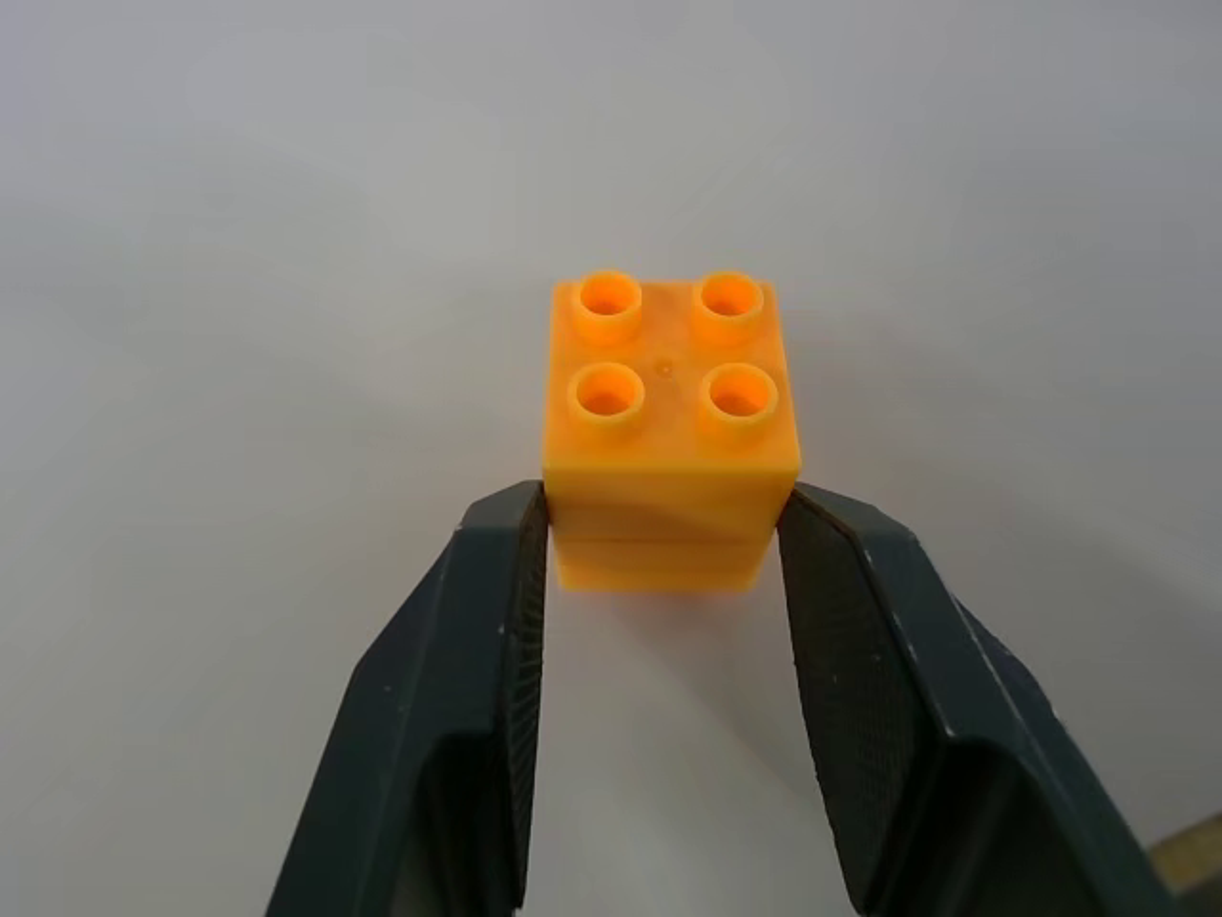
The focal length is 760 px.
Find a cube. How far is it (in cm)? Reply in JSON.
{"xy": [671, 430], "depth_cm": 9.3}
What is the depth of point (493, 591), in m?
0.07
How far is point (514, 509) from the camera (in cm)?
8.7
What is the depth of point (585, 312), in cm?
9.7
